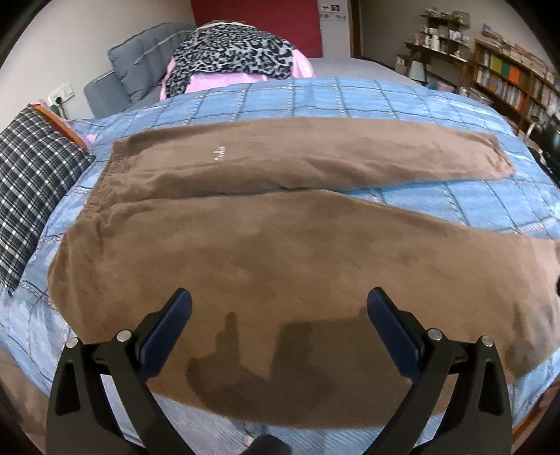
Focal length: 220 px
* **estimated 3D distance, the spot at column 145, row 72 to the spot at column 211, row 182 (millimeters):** 1295
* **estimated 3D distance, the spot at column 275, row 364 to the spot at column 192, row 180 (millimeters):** 233
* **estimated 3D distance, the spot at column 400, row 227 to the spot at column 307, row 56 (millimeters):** 3401
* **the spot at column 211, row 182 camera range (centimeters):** 26.1
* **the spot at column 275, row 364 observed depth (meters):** 0.138
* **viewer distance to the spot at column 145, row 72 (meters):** 0.855
